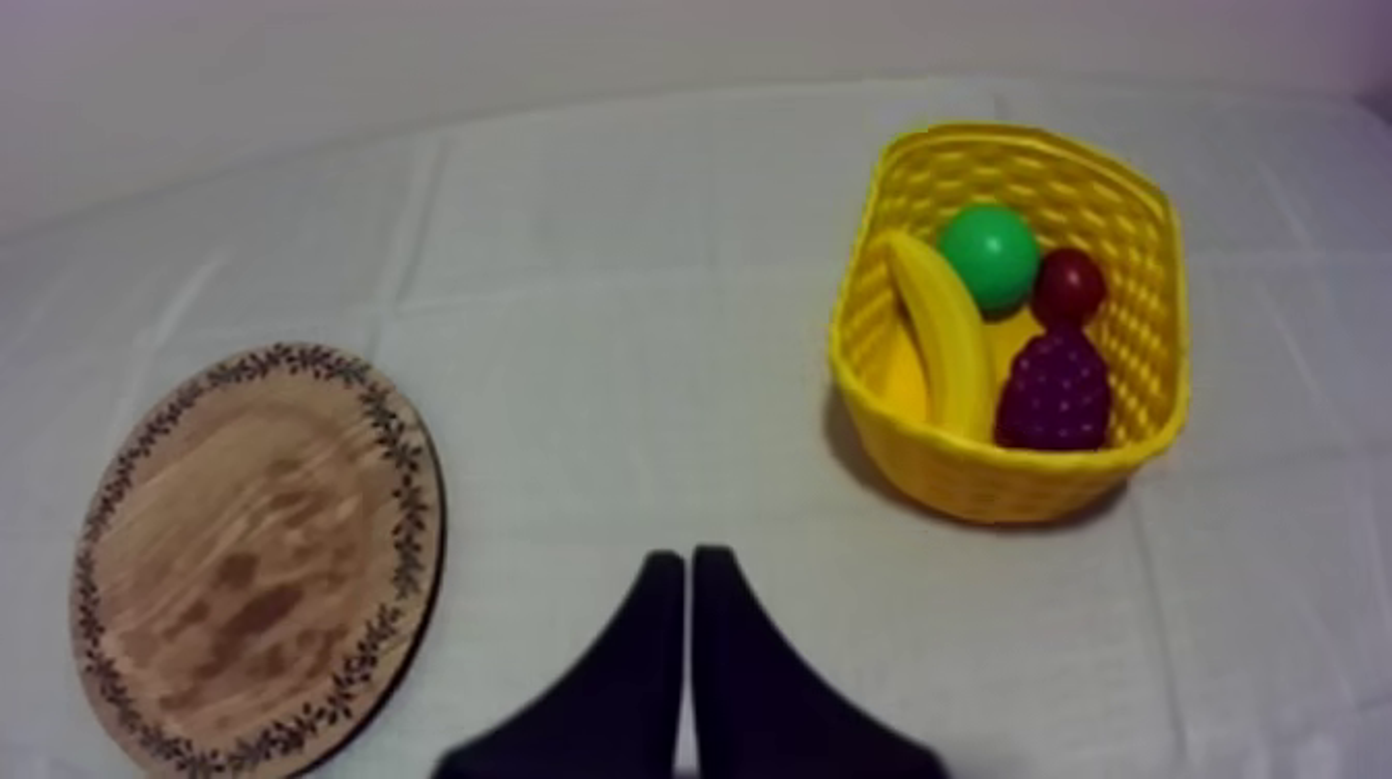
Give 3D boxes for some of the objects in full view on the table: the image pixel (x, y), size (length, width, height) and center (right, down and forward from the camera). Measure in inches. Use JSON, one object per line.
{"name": "yellow woven basket", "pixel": [1069, 191], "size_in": [8.9, 7.2, 4.1], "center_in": [6.8, -1.4, 16.5]}

